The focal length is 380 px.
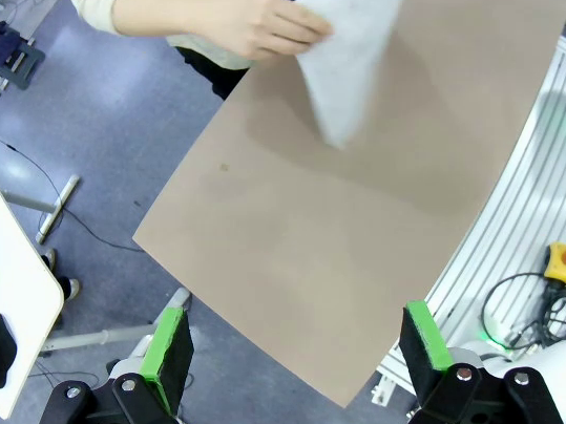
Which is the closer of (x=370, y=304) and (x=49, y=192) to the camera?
(x=370, y=304)

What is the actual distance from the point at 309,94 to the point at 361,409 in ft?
4.335

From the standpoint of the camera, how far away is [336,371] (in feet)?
2.254

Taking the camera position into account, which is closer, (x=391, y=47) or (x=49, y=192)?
(x=391, y=47)

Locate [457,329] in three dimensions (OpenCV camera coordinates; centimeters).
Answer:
(39.0, 26.5, 77.1)

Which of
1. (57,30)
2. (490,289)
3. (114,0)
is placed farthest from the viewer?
(57,30)

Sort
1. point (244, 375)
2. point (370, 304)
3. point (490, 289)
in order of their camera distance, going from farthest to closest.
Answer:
point (244, 375) > point (490, 289) > point (370, 304)

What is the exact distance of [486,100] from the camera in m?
0.712

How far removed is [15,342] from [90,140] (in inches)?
59.18

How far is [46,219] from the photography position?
6.470ft

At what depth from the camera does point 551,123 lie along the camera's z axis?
2.603 ft

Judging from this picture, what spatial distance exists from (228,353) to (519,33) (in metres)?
1.639

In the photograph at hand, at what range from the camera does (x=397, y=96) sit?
76.1 cm

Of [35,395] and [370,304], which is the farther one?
[35,395]

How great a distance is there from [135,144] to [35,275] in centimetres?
120.9

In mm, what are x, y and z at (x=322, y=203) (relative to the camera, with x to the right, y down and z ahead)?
(79, -18, 757)

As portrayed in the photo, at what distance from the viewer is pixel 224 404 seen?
1613 millimetres

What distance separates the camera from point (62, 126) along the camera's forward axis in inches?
85.86

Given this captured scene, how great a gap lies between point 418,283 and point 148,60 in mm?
2060

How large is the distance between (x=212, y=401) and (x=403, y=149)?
1.470 m

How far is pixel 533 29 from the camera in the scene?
2.328 ft

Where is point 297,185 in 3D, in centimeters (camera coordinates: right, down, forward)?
(3.0, -5.5, 77.7)

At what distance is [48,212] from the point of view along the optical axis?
1.953 m
